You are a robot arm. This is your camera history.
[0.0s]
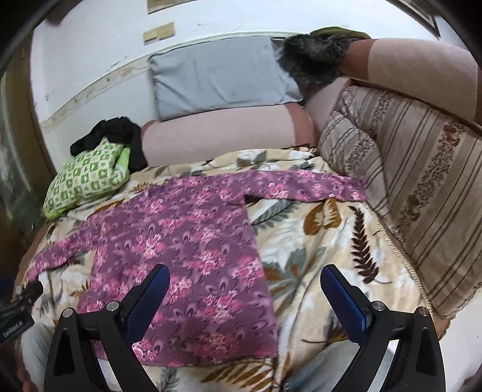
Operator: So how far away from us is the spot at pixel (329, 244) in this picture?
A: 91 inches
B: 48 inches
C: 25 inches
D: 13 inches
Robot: D
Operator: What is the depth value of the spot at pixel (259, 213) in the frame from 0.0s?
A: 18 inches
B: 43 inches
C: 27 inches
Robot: A
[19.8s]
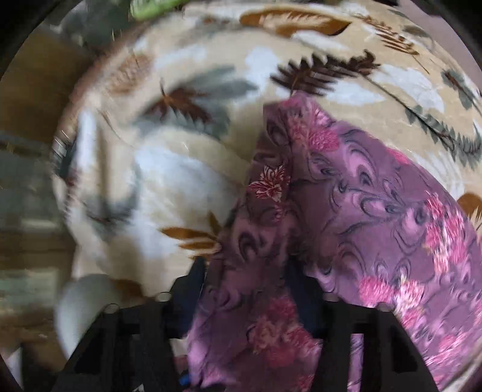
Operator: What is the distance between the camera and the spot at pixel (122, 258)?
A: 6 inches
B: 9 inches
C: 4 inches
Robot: A
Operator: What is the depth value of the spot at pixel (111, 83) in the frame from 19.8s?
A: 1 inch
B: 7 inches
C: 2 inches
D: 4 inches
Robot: B
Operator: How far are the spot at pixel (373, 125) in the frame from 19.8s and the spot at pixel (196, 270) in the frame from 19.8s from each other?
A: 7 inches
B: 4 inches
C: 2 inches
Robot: A
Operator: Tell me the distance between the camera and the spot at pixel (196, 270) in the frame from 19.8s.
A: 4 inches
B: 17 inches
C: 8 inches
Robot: A
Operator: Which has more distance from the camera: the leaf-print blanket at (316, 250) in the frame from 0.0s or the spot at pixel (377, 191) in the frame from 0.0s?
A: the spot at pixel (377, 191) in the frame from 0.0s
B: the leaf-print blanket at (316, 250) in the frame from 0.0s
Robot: A
